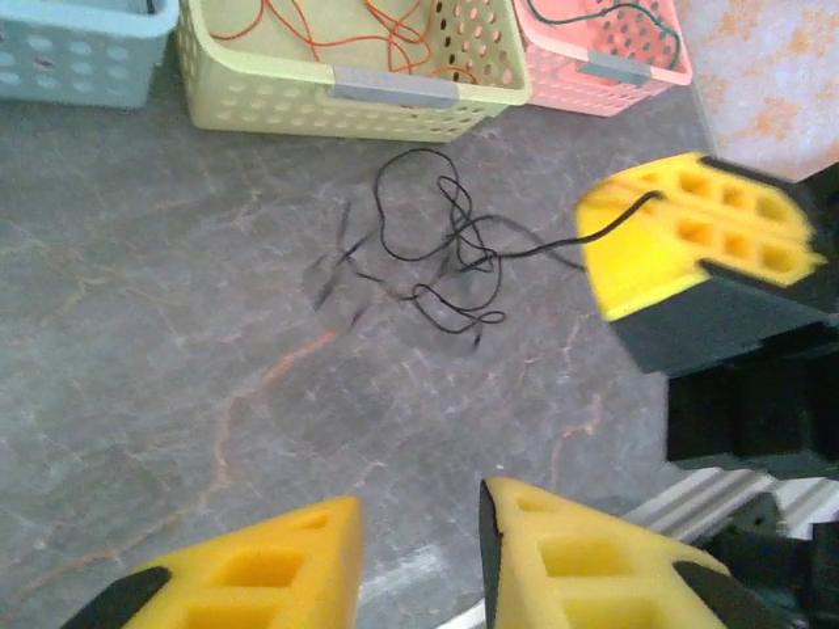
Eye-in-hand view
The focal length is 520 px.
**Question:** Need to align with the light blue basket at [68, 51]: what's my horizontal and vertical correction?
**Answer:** Roughly 6.2 inches to the left and 3.1 inches up.

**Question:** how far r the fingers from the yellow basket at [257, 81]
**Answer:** 9.5 inches, roughly.

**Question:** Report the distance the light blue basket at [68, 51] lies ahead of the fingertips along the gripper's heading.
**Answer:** 7.3 inches forward.

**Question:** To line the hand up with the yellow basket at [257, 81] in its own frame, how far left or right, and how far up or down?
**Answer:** The sideways and vertical offset from the gripper's axis to the yellow basket at [257, 81] is 3.3 inches to the left and 2.6 inches up.

